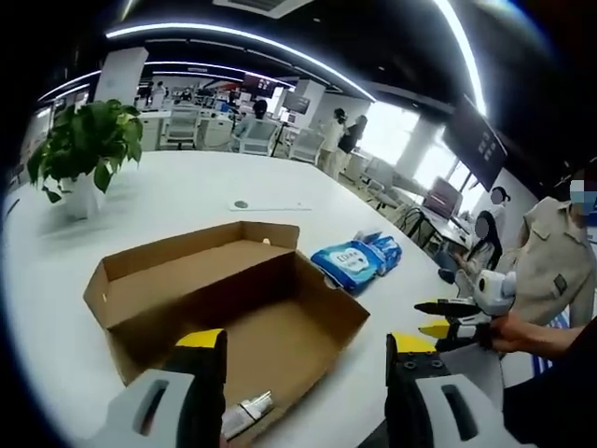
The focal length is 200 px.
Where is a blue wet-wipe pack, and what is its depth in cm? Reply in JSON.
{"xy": [351, 263], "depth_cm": 42.7}
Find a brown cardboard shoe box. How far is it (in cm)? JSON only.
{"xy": [237, 277], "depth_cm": 23.5}
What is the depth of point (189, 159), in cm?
69.6
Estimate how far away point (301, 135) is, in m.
2.577
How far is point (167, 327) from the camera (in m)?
0.170
